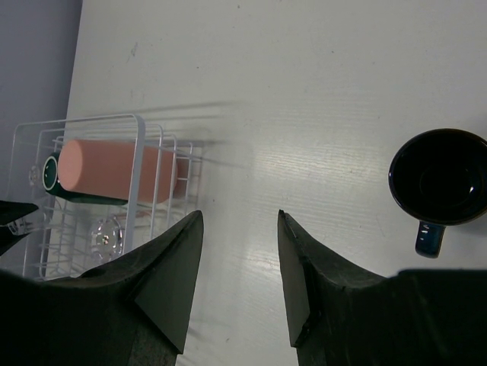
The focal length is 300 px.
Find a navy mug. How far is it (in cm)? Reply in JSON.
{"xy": [439, 178], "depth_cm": 24.4}
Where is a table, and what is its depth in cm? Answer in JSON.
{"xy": [240, 217], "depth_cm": 38.0}
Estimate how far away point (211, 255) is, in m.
0.403
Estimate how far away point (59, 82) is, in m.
0.718
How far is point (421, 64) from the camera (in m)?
0.272
